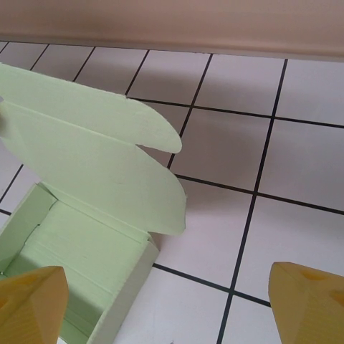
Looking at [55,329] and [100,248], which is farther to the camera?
[100,248]

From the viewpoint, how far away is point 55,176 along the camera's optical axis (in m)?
0.28

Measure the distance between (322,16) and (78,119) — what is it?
1.062 feet

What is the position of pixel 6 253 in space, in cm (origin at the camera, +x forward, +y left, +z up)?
(29.9, 18.1, -8.9)

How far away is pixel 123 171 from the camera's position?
8.28 inches

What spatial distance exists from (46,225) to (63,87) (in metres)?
0.20

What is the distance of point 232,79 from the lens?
0.38 metres

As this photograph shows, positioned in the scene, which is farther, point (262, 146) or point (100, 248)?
point (262, 146)

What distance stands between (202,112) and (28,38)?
395 mm

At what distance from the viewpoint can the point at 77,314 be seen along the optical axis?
0.27 meters

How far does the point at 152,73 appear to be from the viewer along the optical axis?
410 millimetres

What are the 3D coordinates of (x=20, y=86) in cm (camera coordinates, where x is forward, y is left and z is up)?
(20.5, 11.3, 6.4)

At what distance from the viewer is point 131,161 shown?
0.20m

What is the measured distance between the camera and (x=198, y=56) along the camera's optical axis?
0.41 metres

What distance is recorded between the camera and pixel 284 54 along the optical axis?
1.248 ft

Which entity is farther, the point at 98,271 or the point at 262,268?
the point at 98,271

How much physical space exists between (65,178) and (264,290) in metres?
0.21
